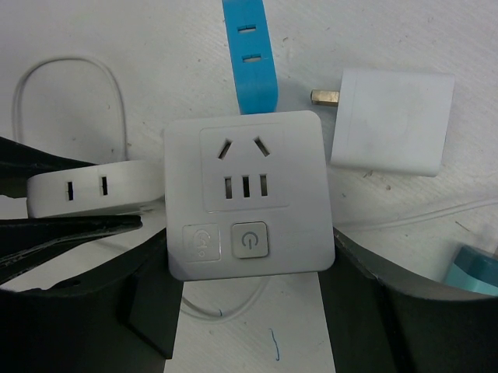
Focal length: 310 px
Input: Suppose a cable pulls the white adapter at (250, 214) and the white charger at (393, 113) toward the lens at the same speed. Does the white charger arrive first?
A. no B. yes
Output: A
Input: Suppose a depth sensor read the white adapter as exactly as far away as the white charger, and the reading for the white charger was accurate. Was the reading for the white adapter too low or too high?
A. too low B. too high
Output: B
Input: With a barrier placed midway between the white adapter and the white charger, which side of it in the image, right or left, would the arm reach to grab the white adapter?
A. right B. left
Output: B
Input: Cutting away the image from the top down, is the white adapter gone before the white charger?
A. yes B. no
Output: B
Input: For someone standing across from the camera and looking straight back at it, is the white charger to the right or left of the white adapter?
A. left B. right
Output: A
